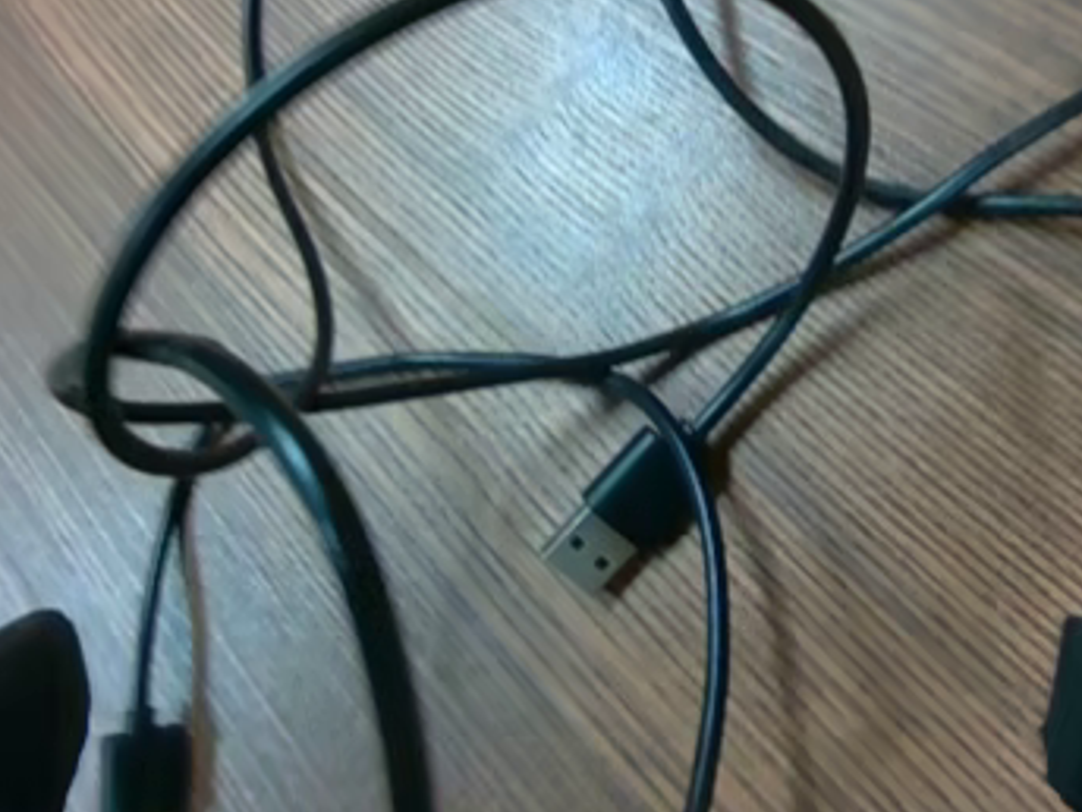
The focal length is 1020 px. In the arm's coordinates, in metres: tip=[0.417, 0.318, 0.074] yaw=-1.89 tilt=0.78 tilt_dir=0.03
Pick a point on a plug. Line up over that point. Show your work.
Plug: at (633, 514)
Going straight down, the gripper lands at: (745, 641)
Offset right in the image ≈ -0.017 m
Offset up in the image ≈ 0.021 m
Image right, in the arm's axes = (cos(yaw), sin(yaw)) = (cos(-1.89), sin(-1.89)) = (-0.314, -0.949)
Image up, in the arm's axes = (-sin(yaw), cos(yaw)) = (0.949, -0.314)
Move = offset right * image right + offset up * image up = -0.017 * (-0.314, -0.949) + 0.021 * (0.949, -0.314) = (0.025, 0.010) m
New position = tip + move = (0.417, 0.318) + (0.025, 0.010) = (0.442, 0.328) m
Length of the move = sqrt(0.025^2 + 0.010^2) = 0.027 m
Lined up to begin with (within 0.02 m)? 0.027 >= 0.02, so no
